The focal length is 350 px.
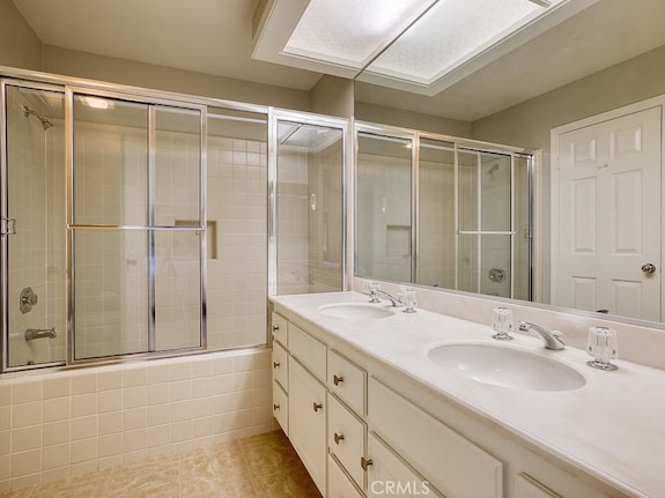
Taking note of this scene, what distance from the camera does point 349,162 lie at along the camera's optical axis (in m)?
2.42

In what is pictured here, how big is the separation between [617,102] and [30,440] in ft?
9.16

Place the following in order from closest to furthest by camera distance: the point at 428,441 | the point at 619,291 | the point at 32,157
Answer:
the point at 428,441, the point at 619,291, the point at 32,157

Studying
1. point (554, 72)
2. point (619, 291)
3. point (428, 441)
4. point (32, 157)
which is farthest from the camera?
point (32, 157)

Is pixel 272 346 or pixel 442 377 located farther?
pixel 272 346

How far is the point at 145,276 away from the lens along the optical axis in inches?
108

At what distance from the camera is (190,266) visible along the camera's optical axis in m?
2.85

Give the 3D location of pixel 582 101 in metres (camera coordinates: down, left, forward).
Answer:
(-0.46, -0.77, 1.03)

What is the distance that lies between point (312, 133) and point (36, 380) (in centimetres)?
212

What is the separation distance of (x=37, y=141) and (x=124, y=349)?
1.36 meters

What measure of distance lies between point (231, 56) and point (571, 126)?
8.07ft

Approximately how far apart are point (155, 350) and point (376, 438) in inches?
66.1

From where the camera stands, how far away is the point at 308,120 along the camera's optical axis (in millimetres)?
2363

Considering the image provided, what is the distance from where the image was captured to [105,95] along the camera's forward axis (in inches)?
77.5

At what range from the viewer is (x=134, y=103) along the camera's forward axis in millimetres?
2101

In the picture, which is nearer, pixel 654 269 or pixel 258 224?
pixel 654 269

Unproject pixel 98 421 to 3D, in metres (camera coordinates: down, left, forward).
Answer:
(0.91, 1.23, 1.87)

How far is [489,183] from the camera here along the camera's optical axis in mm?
1389

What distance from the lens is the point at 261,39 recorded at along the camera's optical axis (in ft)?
6.73

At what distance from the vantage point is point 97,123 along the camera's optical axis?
2350 mm

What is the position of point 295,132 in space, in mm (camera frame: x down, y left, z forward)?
(-815, 253, 2417)

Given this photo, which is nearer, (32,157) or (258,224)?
(32,157)

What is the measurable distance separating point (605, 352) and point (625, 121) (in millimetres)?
634
